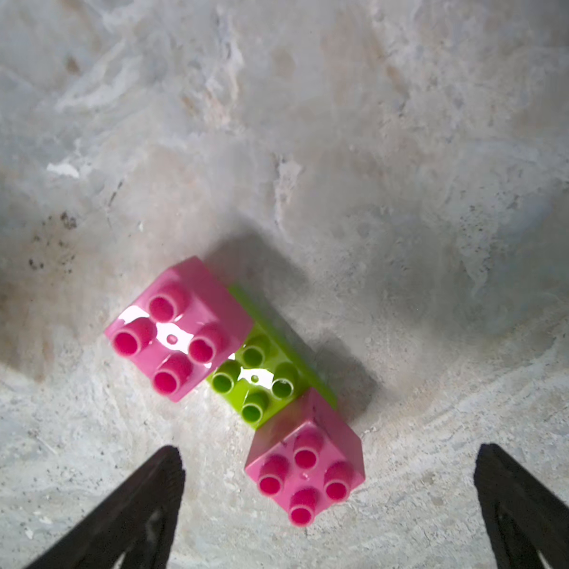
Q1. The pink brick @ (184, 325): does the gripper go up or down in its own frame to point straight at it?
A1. Up.

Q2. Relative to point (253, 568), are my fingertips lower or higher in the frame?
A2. Higher.

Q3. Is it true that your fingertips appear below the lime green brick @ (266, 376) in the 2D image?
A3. Yep.

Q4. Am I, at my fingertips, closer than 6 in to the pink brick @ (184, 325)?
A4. Yep.

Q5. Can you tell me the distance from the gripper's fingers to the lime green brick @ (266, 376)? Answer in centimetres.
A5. Approximately 3.9 cm.

